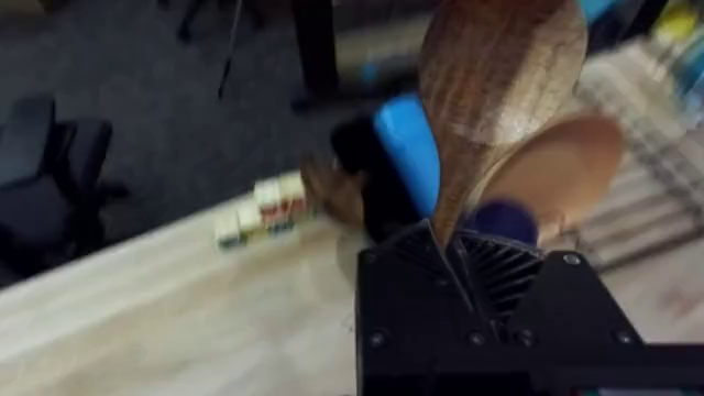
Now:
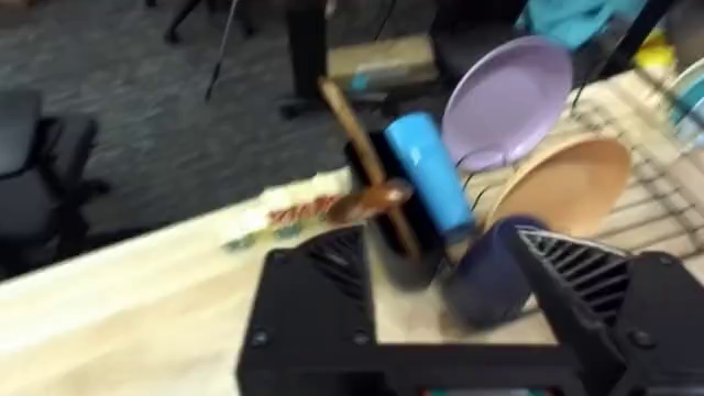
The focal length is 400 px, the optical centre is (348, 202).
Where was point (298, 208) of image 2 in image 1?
[289, 203]
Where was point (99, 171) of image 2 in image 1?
[116, 174]
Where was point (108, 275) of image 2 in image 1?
[111, 275]
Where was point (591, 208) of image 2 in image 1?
[584, 191]
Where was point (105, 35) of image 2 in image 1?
[118, 40]
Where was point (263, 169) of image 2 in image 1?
[274, 165]
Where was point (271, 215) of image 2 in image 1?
[262, 211]
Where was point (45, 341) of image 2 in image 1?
[54, 339]
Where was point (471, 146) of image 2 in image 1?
hidden
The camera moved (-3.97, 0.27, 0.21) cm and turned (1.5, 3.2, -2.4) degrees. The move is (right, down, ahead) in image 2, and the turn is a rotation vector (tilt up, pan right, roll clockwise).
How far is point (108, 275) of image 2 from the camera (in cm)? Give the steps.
Match in image 1: (111, 275)
Lens distortion: small
Without the rotation = (111, 275) rotated by (-1.5, -3.2, 2.4) degrees = (75, 278)
Parallax in x = 75 - 108 = -33 px
Pixels from centre = 75 - 348 = -273 px
Depth = (focal length × move right - pixels from centre × move ahead) / parallax = (400 × (-3.97) - (-273) × 0.21) / (-33) = (-1588 - (-57.33)) / (-33) = -1530.67 / (-33) = 46.4 cm
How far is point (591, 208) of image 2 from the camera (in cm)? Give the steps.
Match in image 1: (584, 191)
Lens distortion: small
Without the rotation = (584, 191) rotated by (-1.5, -3.2, 2.4) degrees = (555, 211)
Parallax in x = 555 - 591 = -36 px
Pixels from centre = 555 - 348 = 207 px
Depth = (focal length × move right - pixels from centre × move ahead) / parallax = (400 × (-3.97) - 207 × 0.21) / (-36) = (-1588 - 43.47) / (-36) = -1631.47 / (-36) = 45.3 cm
